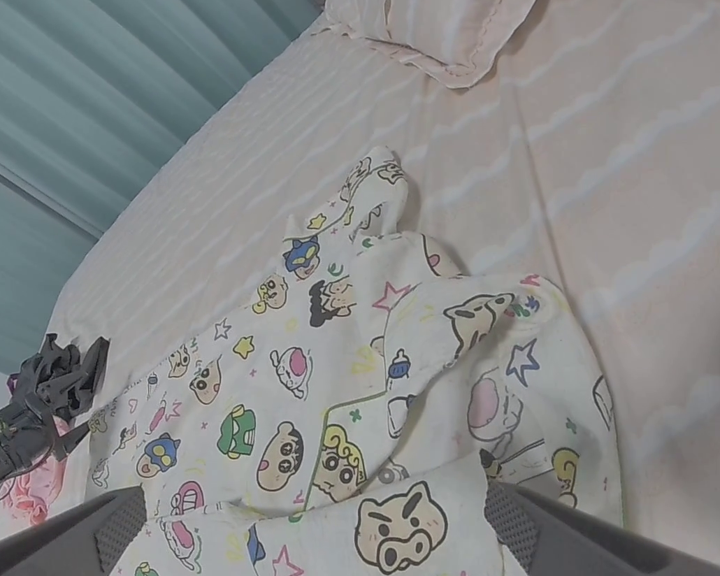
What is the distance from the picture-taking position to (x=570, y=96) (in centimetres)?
28.2

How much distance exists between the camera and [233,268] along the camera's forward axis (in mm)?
437

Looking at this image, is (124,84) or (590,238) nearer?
(590,238)

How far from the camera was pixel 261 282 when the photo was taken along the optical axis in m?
0.382

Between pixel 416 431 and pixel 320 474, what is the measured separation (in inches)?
2.68

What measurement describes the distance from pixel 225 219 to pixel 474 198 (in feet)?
1.291

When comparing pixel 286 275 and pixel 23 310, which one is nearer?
pixel 286 275

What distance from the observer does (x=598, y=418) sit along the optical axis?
0.147 meters

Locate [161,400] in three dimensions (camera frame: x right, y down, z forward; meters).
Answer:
(-0.234, 0.133, 0.375)

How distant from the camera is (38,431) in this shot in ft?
1.293

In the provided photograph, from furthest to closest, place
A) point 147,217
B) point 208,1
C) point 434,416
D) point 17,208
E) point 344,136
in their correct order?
point 17,208 → point 208,1 → point 147,217 → point 344,136 → point 434,416

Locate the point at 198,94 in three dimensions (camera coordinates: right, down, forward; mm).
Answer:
(-618, -787, 1261)

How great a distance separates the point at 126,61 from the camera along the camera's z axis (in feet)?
3.532

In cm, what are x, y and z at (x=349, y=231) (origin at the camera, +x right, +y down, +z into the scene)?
(-0.9, -5.2, 33.3)

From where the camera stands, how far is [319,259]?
0.338 m

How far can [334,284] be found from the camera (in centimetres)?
30.2

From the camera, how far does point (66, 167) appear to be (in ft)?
4.011

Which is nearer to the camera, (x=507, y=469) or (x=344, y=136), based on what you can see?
(x=507, y=469)

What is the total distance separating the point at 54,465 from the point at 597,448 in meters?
0.764

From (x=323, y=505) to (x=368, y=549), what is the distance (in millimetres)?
56

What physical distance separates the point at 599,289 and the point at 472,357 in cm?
8.7

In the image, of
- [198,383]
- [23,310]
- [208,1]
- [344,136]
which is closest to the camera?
[198,383]

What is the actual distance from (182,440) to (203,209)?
17.47 inches
